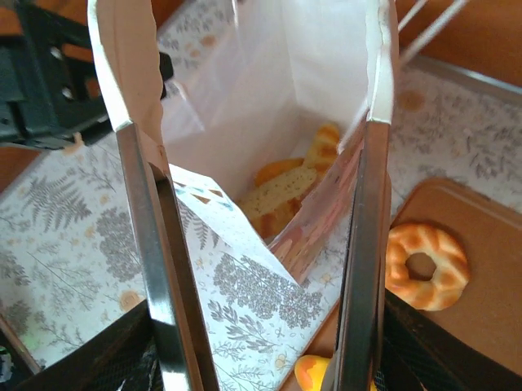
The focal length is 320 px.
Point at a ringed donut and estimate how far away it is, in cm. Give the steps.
Pixel: (426, 266)
Edge pixels: (426, 310), (429, 225)
Apparent size = √((429 - 426)² + (310 - 225)²) = 85 px
Physical size ≈ 10.2 cm
Depth = focal length × physical size / apparent size = 320 × 10.2 / 85 = 38.4 cm
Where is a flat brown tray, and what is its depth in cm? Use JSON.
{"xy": [481, 244], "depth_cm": 38.9}
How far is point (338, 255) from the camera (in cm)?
42.3
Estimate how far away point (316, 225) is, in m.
0.26
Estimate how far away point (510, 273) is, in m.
0.37
